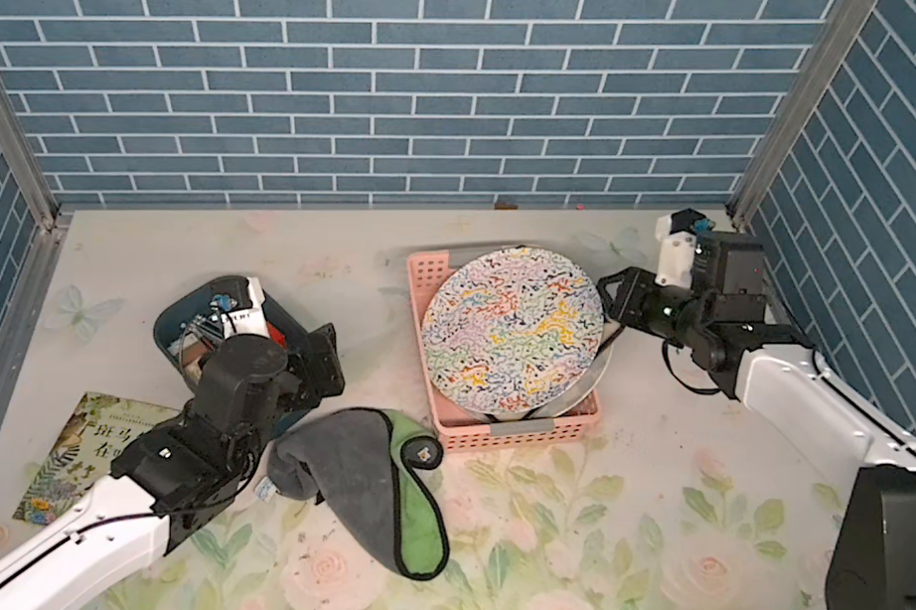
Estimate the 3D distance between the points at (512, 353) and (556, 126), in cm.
38.5
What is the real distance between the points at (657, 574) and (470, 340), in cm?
36.2
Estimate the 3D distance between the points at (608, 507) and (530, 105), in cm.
58.4
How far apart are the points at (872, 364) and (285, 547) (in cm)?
79.2
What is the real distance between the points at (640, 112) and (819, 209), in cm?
29.2
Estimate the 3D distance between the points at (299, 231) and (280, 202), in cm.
8.3
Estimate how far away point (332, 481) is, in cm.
89.0
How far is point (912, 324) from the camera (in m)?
0.89
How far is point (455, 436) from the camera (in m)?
0.91
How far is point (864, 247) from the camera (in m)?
0.97
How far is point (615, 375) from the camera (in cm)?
93.1
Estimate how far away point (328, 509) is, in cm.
90.0
